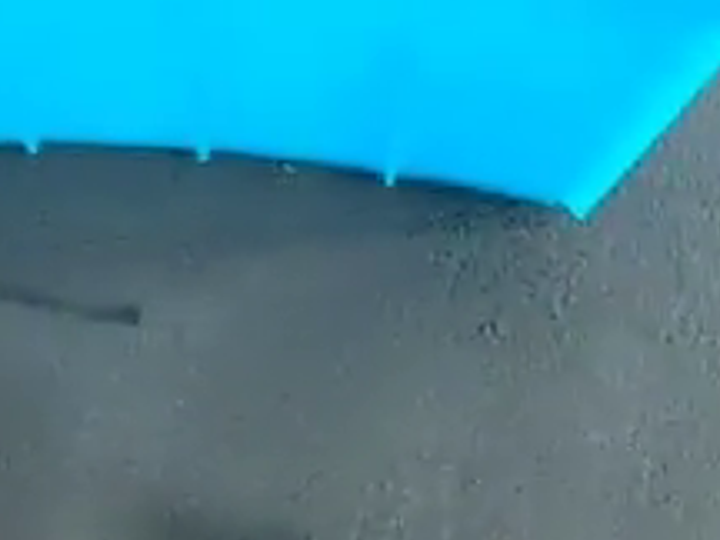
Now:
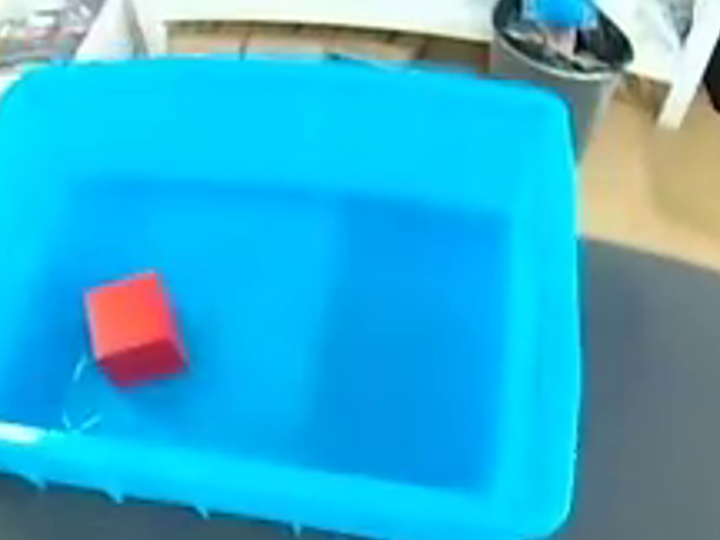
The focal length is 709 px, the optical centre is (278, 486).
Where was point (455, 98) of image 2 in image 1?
out of view
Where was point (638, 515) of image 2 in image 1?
out of view
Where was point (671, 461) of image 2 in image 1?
out of view
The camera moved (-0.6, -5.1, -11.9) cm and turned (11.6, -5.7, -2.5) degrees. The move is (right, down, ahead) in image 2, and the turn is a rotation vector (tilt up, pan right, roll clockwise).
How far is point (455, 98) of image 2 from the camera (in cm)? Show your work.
Match in image 1: out of view, so can't triangulate
Estimated depth: about 22.5 cm
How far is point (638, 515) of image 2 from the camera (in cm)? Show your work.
Match in image 1: out of view, so can't triangulate
Estimated depth: about 24.0 cm
